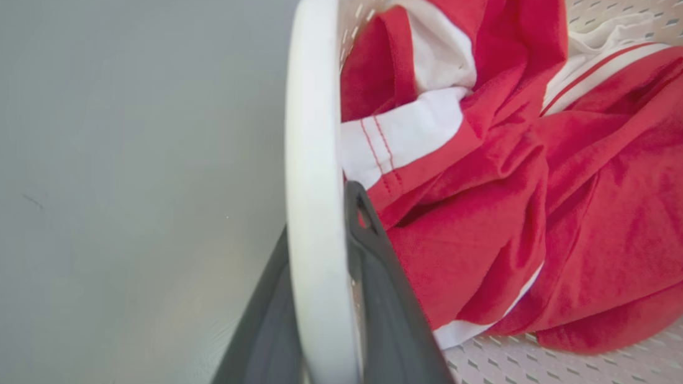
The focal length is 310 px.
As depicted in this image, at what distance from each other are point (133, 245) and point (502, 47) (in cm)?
24.7

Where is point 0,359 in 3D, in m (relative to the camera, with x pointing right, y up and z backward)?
(-0.230, -0.115, -0.182)

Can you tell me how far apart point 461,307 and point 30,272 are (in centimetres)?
26.9

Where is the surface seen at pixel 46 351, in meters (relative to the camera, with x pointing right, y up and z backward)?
(-0.198, -0.109, -0.187)

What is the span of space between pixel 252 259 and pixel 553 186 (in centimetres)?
18.7

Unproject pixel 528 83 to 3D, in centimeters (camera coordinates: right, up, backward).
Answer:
(8.8, 5.1, -14.3)

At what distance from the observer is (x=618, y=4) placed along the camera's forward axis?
17.2 cm

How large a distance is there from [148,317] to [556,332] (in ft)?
0.840

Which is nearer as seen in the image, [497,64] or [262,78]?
[497,64]

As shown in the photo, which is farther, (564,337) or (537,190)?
(564,337)

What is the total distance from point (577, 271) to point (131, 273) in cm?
27.1

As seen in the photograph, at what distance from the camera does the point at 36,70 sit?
18.0 centimetres

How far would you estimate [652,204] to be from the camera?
0.166 metres

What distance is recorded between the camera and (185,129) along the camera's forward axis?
197 millimetres

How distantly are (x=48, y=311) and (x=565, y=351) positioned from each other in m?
0.326

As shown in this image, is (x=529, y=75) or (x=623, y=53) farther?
(x=623, y=53)

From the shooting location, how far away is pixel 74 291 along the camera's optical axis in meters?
0.189

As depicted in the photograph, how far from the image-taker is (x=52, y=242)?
0.186 metres

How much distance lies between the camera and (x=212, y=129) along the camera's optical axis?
0.200 m

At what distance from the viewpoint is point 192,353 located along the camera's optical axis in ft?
0.665

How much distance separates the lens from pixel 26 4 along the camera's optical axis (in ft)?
0.581
